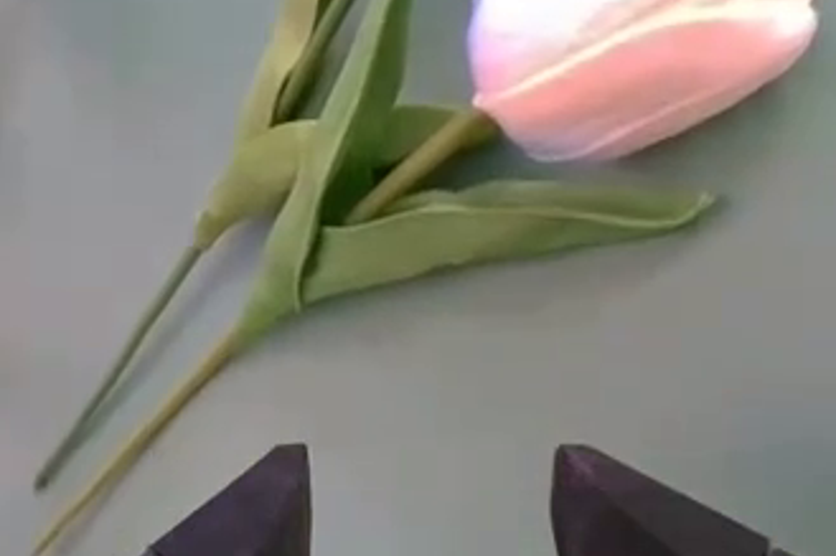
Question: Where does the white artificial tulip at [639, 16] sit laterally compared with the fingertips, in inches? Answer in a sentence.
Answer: The side offset from the fingertips to the white artificial tulip at [639, 16] works out to 0.9 inches right.

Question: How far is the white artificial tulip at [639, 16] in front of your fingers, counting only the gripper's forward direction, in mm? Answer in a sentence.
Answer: For the fingertips to be even with the white artificial tulip at [639, 16], the arm must advance 17 millimeters.

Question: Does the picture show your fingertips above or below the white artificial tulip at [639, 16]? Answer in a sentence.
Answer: The fingertips appear below the white artificial tulip at [639, 16] in the picture.

